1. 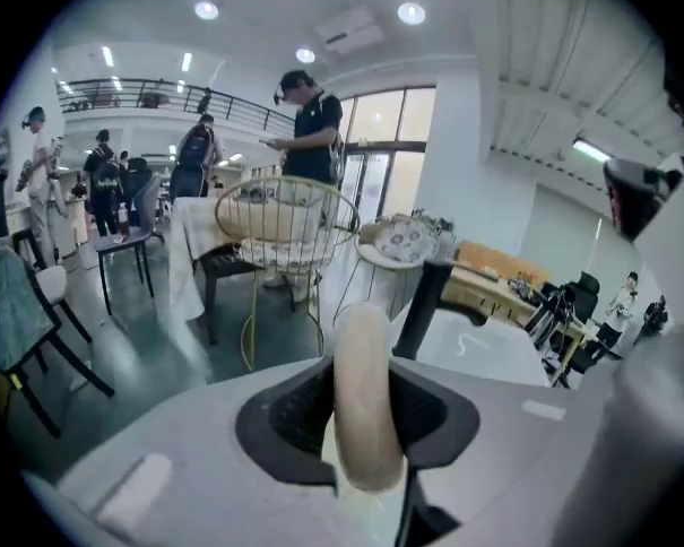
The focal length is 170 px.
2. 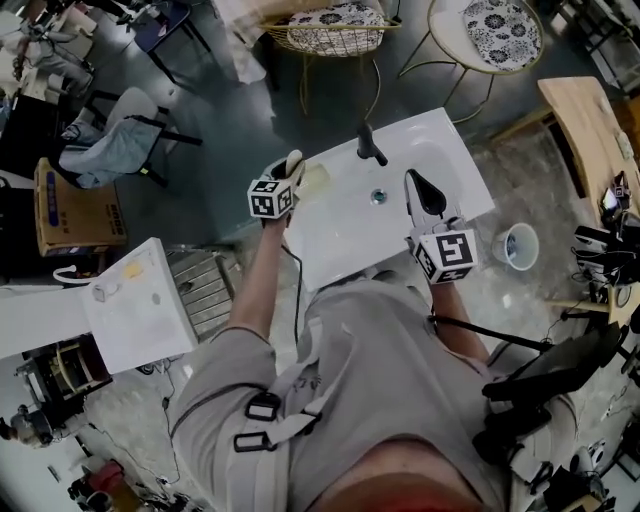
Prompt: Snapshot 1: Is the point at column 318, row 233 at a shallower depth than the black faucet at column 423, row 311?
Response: No

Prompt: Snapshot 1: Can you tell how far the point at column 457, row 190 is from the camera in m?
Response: Approx. 2.90 metres

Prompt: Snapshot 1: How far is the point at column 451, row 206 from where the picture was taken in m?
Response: Approx. 3.04 metres

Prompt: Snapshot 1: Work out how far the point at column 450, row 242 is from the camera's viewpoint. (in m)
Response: Approx. 2.93 metres

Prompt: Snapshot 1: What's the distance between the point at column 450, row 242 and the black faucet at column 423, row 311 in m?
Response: Approx. 3.41 metres

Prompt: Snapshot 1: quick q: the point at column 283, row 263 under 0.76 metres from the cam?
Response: Yes

